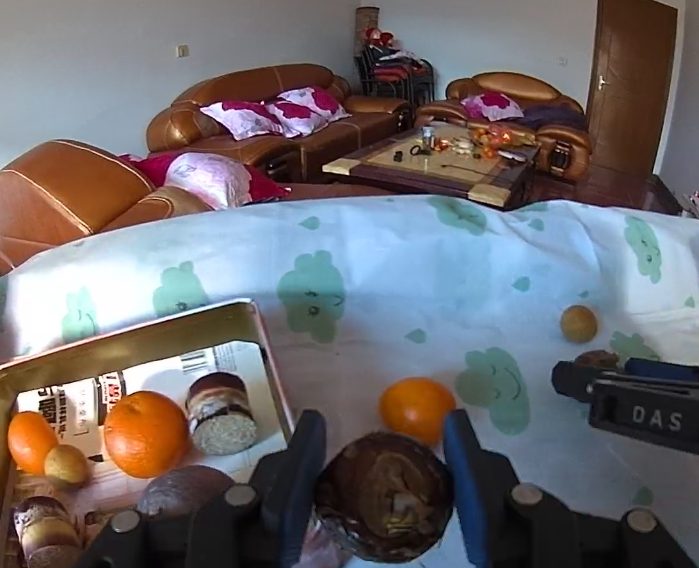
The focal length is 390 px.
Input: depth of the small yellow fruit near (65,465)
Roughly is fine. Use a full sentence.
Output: The distance between the lens and the small yellow fruit near (65,465) is 6 inches.
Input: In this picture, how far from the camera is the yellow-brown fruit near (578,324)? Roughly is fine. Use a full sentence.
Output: Looking through the camera, the yellow-brown fruit near (578,324) is about 9 inches away.
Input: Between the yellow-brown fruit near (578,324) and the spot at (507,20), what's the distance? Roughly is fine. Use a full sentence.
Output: As the crow flies, the yellow-brown fruit near (578,324) to the spot at (507,20) is 173 inches.
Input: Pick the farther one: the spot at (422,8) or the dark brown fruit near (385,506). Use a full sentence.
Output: Given the spot at (422,8) and the dark brown fruit near (385,506), the farther one from the lens is the spot at (422,8).
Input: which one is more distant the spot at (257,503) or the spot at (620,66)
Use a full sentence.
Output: Of the spot at (257,503) and the spot at (620,66), the one farther from the camera is the spot at (620,66).
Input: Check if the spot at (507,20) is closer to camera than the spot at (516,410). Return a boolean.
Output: false
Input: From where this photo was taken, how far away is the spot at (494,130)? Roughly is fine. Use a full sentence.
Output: The spot at (494,130) lies at roughly 81 inches from the camera.
